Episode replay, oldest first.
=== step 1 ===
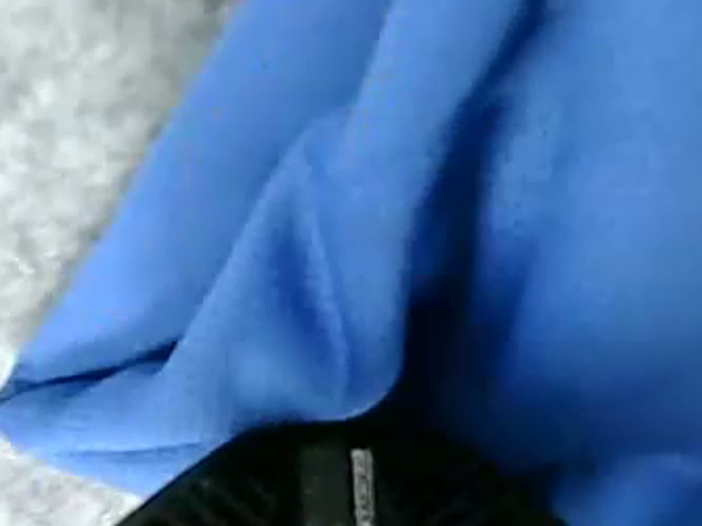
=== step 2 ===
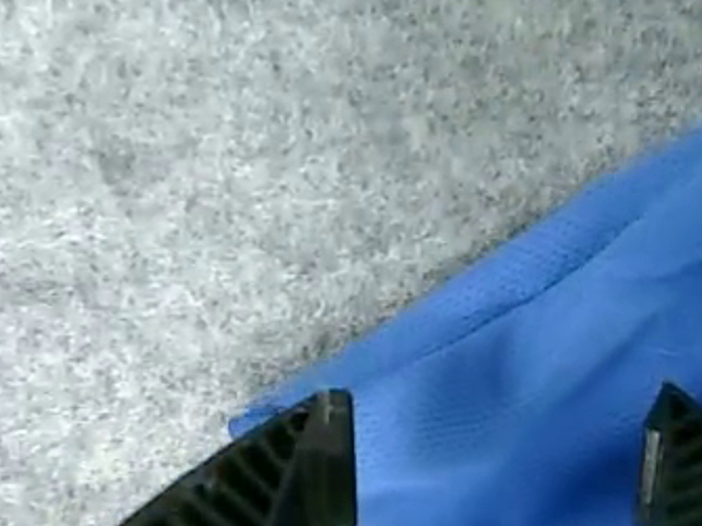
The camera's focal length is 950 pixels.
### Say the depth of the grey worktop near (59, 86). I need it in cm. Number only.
14.6

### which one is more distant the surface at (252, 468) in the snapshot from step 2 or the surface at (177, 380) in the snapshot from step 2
surface at (177, 380) in the snapshot from step 2

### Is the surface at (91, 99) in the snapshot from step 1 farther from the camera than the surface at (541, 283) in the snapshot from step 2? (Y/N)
N

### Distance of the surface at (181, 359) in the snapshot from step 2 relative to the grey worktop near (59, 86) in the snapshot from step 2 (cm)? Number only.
4.7

